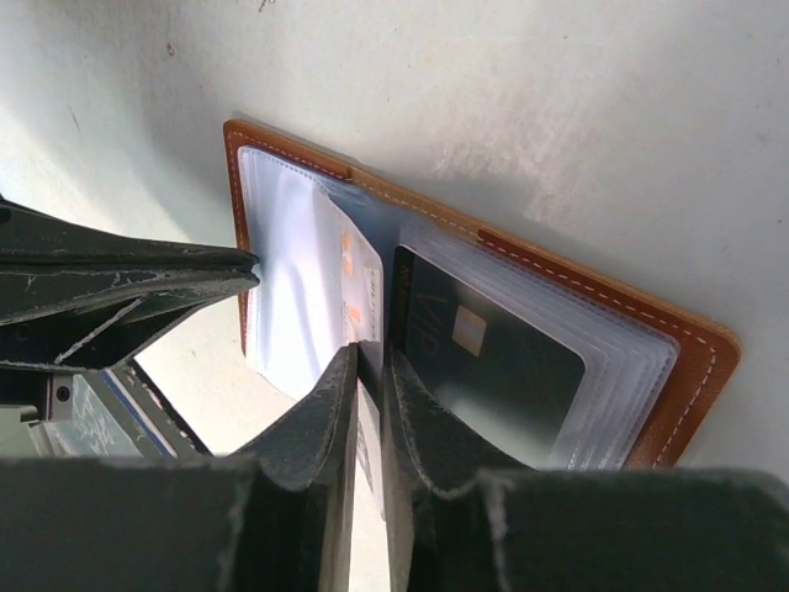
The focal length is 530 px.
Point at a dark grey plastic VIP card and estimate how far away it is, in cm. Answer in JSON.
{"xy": [496, 369], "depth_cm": 12.4}
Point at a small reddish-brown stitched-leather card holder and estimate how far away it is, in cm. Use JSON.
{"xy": [326, 218], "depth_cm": 15.3}
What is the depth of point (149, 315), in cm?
20.0
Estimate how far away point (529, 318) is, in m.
0.113
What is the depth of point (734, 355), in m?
0.099
